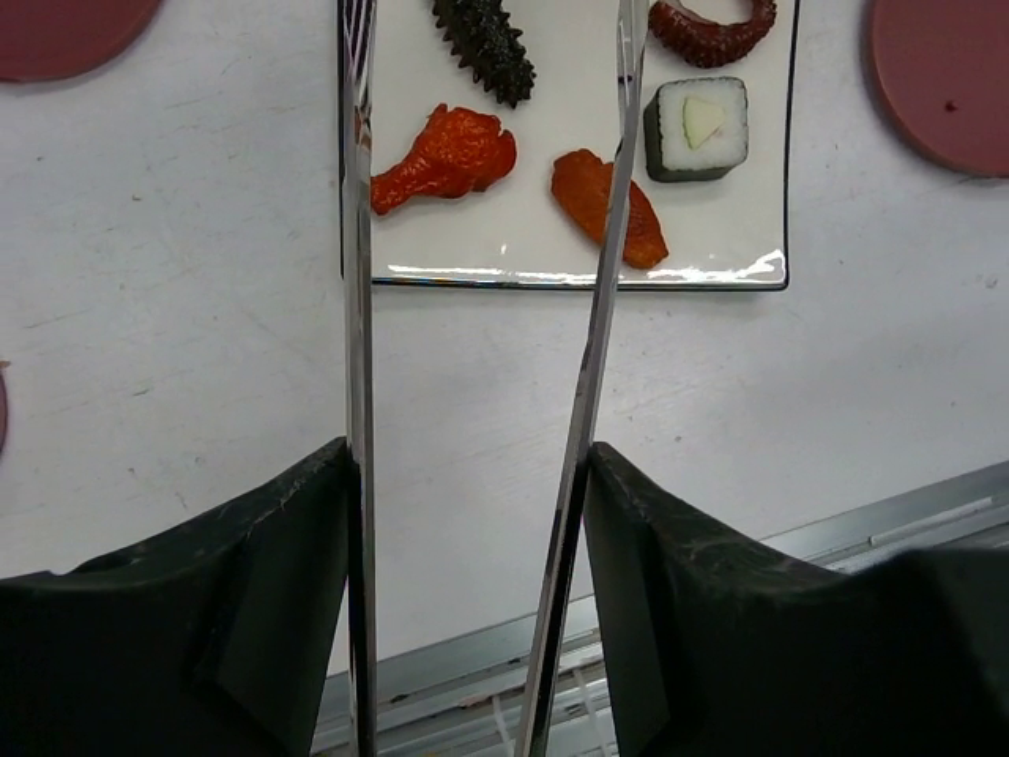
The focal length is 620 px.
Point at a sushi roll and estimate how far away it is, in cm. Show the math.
Pixel: (696, 117)
Edge pixels: (646, 132), (748, 127)
Span in the image = sqrt((748 - 646)^2 + (132 - 127)^2) = 102 px
Real span: about 4.5 cm
Distance = focal length * real span / span in the image = 620 * 4.5 / 102 = 27.4 cm
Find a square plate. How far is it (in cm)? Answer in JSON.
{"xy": [506, 235], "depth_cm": 29.9}
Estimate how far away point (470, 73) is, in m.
0.290
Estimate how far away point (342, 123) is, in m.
0.296
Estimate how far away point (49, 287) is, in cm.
30.1
